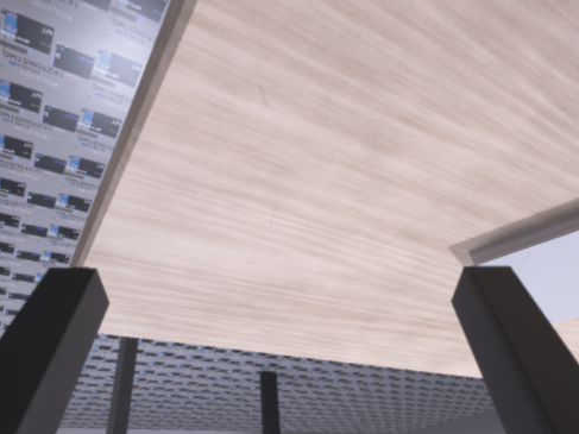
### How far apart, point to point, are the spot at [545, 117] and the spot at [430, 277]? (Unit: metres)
0.096

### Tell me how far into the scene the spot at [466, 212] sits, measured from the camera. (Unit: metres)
0.155

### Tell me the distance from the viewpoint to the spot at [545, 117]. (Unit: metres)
0.119

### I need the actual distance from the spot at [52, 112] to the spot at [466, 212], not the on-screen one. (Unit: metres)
1.080

